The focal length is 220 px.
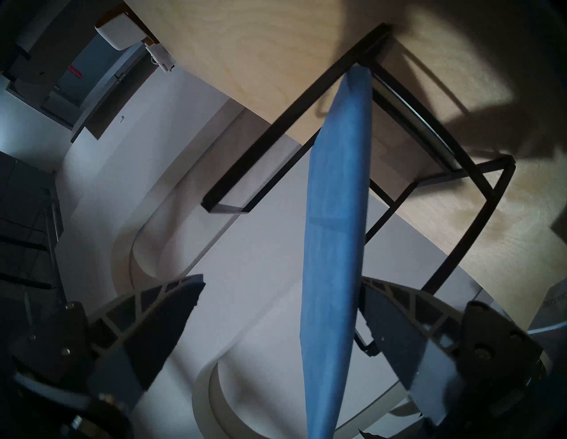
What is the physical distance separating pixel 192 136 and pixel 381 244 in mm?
1554

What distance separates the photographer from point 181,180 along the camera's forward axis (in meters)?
1.823

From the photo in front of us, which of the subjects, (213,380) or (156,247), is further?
(156,247)

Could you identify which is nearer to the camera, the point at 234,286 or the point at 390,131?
the point at 390,131

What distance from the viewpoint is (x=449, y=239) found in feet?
0.771

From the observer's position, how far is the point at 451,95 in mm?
103

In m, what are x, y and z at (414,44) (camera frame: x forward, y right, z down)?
(0.095, 0.074, -0.094)

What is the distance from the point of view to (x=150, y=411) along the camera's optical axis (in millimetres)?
1188

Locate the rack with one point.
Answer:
(276, 132)

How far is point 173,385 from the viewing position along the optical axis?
1.188 m

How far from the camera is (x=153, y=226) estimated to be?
1.804m

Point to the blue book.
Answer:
(334, 213)

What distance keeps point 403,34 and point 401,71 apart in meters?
0.026

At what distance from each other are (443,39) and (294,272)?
113.5cm

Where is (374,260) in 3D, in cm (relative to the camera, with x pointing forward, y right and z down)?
(119.9, 55.0, 24.4)

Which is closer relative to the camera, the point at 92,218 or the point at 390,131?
the point at 390,131

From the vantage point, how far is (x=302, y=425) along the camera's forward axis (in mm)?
1077

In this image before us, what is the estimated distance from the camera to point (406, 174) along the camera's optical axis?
20.7 centimetres

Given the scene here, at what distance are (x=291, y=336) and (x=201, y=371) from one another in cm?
58.0
